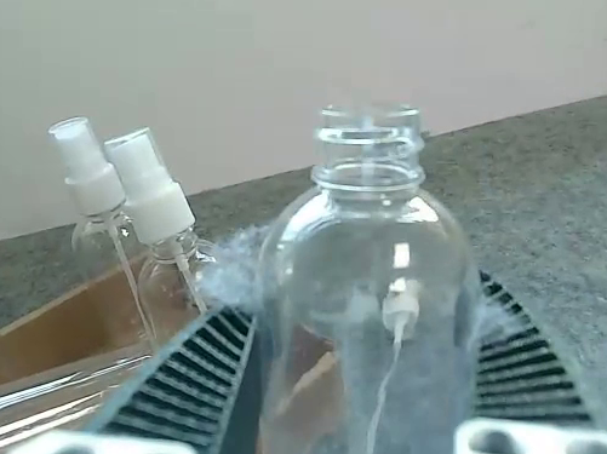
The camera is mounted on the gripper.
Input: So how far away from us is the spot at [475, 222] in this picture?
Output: 14.9 inches.
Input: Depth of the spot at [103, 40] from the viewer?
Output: 15.9 inches.
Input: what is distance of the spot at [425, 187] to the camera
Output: 16.8 inches.
